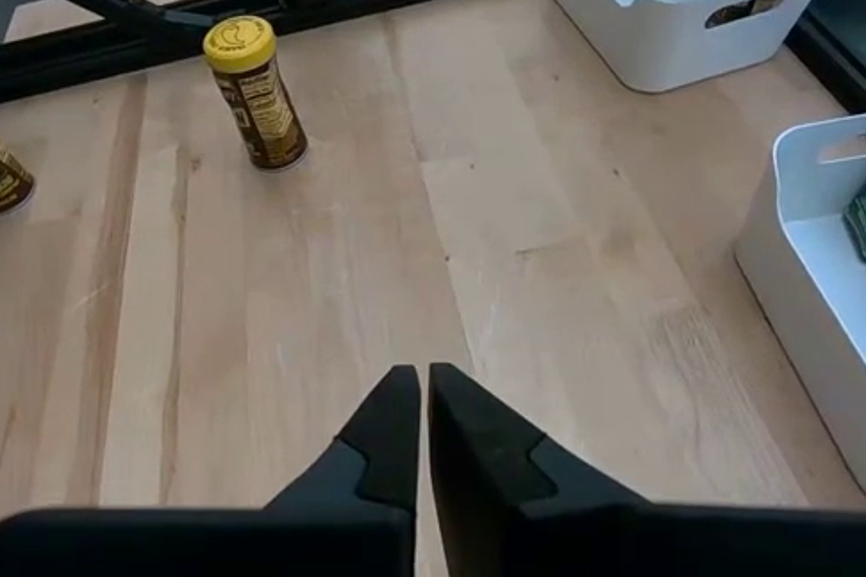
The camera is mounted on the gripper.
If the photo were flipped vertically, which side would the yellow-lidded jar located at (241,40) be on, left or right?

left

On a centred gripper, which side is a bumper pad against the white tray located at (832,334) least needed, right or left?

left

